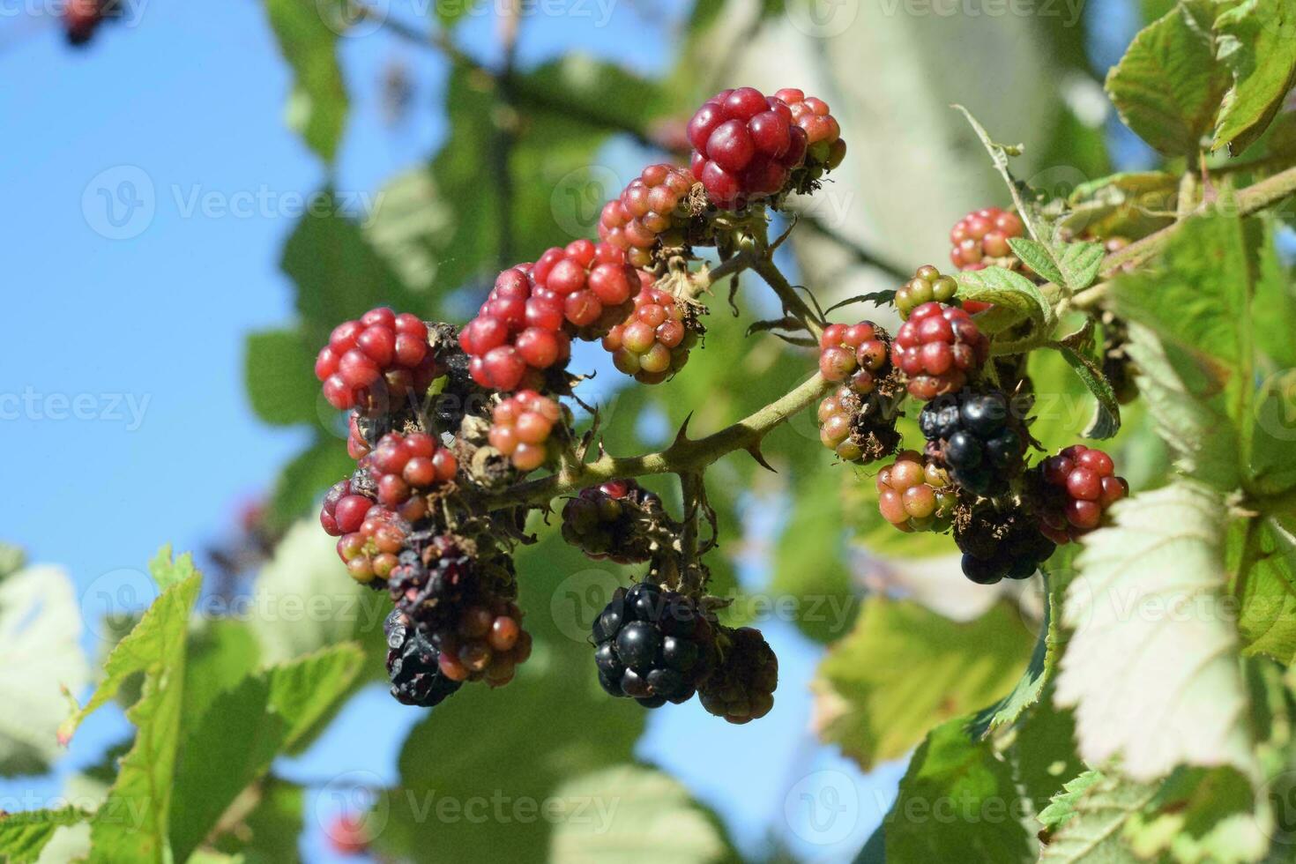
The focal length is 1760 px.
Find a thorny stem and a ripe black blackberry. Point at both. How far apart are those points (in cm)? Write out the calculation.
Thorny stem: at (670, 455), depth ≈ 26.1 cm
Ripe black blackberry: at (652, 645), depth ≈ 26.1 cm
Difference across the image ≈ 2.8 cm
Depth difference = 26.1 − 26.1 = 0.0 cm
Straight-line distance = √(difference across the image² + depth difference²) = √(2.8² + 0.0²) = 2.8 cm
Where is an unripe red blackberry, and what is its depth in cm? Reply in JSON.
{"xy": [377, 363], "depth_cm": 26.1}
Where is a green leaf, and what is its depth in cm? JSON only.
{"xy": [1155, 639], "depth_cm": 22.8}
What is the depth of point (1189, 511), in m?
0.238
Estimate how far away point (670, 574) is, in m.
0.273
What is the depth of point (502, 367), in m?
0.251
